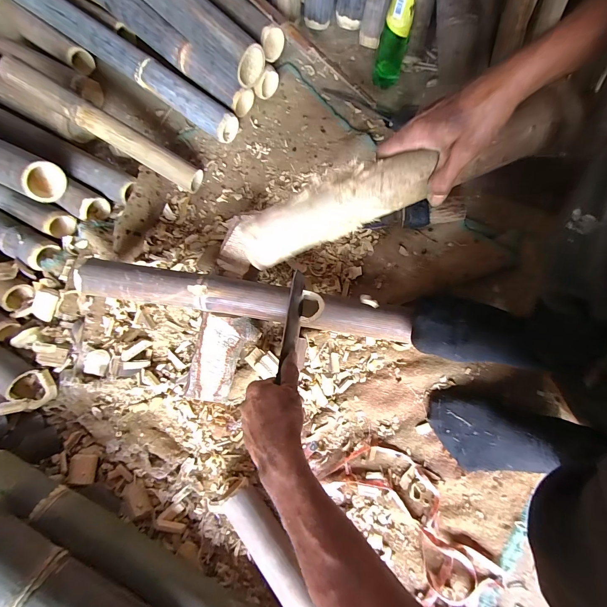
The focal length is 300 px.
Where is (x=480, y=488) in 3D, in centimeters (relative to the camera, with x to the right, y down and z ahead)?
(27.5, 28.6, 46.5)

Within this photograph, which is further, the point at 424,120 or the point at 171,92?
the point at 171,92

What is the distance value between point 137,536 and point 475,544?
502mm

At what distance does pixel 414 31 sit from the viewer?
0.574 metres

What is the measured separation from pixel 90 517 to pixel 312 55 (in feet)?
2.832

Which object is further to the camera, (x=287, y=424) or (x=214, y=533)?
(x=214, y=533)

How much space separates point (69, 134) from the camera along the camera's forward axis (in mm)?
598

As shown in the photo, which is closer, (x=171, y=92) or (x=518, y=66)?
(x=518, y=66)

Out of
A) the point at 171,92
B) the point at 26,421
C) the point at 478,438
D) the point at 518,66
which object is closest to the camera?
the point at 518,66

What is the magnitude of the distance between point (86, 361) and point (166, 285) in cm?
21.4

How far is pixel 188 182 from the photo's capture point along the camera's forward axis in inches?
22.41

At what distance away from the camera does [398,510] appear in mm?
458

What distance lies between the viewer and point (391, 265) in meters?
0.548

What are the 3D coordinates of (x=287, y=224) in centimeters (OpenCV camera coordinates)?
(-1.9, -9.7, 36.4)

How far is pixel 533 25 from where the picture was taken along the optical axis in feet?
1.814

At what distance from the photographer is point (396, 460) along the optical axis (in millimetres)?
479

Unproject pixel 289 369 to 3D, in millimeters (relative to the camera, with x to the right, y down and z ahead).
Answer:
(-20, 92, 415)

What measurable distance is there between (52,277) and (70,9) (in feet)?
1.791

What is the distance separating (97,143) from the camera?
62.8 centimetres

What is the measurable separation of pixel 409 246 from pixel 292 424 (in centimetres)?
38.1

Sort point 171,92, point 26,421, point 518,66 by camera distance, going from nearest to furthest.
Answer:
point 518,66
point 26,421
point 171,92

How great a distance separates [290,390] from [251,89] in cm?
58.0

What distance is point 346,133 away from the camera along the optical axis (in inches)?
24.29
